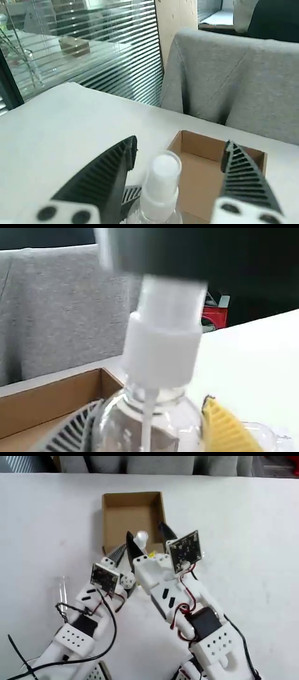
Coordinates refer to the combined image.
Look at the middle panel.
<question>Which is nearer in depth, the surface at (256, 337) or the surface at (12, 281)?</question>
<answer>The surface at (12, 281)</answer>
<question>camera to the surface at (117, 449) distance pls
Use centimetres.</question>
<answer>9 cm</answer>
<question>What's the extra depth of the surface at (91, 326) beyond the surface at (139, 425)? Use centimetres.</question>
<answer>36 cm</answer>
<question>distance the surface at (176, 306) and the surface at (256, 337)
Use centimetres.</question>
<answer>51 cm</answer>
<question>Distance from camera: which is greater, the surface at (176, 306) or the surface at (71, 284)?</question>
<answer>The surface at (71, 284)</answer>
